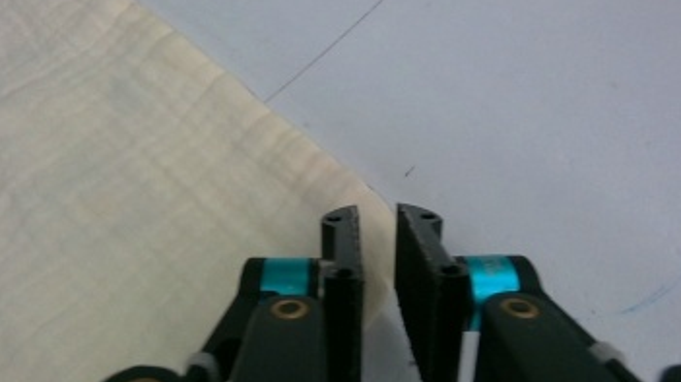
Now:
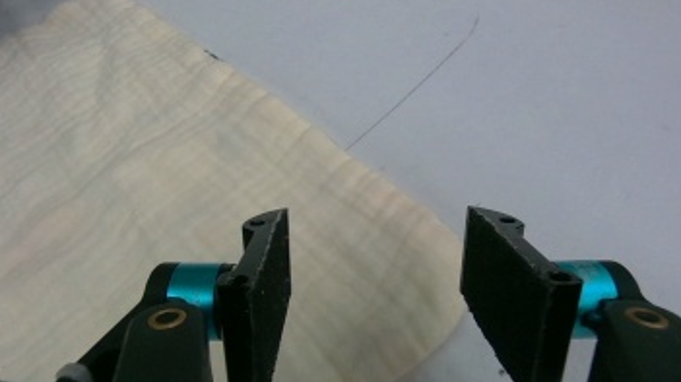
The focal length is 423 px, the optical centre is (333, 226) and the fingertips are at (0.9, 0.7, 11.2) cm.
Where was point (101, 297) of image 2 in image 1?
out of view
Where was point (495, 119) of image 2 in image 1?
[434, 69]
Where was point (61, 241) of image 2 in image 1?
out of view
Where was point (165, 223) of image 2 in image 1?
[44, 187]
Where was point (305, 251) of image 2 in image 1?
[213, 222]
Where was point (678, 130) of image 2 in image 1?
[627, 89]
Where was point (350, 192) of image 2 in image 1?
[267, 153]
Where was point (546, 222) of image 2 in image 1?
[484, 188]
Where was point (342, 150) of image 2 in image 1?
[260, 102]
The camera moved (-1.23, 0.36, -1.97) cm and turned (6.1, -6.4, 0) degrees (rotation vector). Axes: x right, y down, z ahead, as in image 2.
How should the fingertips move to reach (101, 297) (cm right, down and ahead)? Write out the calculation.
Same point in image 1: out of view, so can't triangulate
Depth ≈ 15.8 cm
Right of the camera = (x − centre x) × depth ÷ focal length = (101 − 333) × 15.8 ÷ 423 = -8.7 cm
Down from the camera = (y − centre y) × depth ÷ focal length = (297 − 226) × 15.8 ÷ 423 = 2.7 cm
From the fingertips = (right, down, depth) − fingertips = (-8.7, 2.7, 15.8) − (0.9, 0.7, 11.2) = (-9.6, 2.0, 4.6) cm
If I closed now, would that point be between the fingertips? no
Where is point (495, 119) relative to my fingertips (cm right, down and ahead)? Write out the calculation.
Same point in image 1: (434, 69)
Lens distortion: small
With the camera's turn undone = (434, 69) rotated by (-6.1, 6.4, 0) degrees = (481, 114)
Parallax in x = 481 − 495 = -14 px
Pixels from centre = 481 − 333 = 148 px
Depth = (focal length × move right − pixels from centre × move ahead) ÷ parallax = (423 × (-1.23) − 148 × (-1.97)) ÷ (-14) = (-520.29 − (-291.56)) ÷ (-14) = -228.73 ÷ (-14) = 16.3 cm
Right of the camera = (x − centre x) × depth ÷ focal length = (495 − 333) × 16.3 ÷ 423 = 6.2 cm
Down from the camera = (y − centre y) × depth ÷ focal length = (119 − 226) × 16.3 ÷ 423 = -4.1 cm
From the fingertips = (right, down, depth) − fingertips = (6.2, -4.1, 16.3) − (0.9, 0.7, 11.2) = (5.3, -4.8, 5.1) cm
If I closed now, would that point be between the fingertips? no
